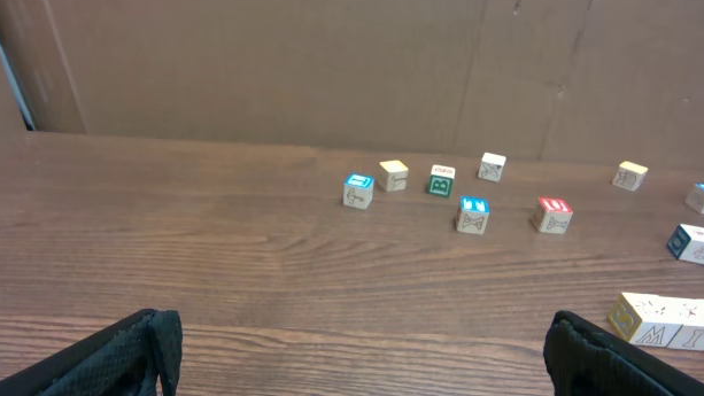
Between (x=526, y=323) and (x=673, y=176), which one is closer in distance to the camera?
(x=526, y=323)

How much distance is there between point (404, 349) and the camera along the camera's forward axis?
28.5 cm

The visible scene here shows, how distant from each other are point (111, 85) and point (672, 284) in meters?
0.80

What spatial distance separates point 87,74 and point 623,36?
820mm

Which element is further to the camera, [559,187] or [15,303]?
[559,187]

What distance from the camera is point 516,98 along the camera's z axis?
577 millimetres

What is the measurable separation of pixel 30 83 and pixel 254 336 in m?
0.65

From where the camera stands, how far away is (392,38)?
0.54 metres

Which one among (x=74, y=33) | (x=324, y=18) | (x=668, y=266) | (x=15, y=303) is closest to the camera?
(x=15, y=303)

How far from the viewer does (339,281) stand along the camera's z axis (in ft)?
1.13

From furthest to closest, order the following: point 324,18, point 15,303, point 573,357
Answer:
1. point 324,18
2. point 15,303
3. point 573,357

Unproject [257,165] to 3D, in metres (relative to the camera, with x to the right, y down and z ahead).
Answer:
(-0.137, -0.047, 0.543)

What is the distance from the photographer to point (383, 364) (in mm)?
272

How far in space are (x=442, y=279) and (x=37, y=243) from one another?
1.314ft

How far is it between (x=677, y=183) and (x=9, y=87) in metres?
1.08

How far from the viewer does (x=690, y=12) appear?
51.1cm

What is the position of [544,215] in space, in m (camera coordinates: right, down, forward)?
(0.220, 0.020, 0.425)

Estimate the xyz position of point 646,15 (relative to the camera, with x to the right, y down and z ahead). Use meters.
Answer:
(0.405, -0.252, 0.514)

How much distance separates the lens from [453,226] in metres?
0.43

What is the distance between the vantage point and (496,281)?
1.172ft

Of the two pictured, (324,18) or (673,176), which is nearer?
(324,18)

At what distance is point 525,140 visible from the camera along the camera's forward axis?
2.009ft

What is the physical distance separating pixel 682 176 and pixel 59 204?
88.6 cm
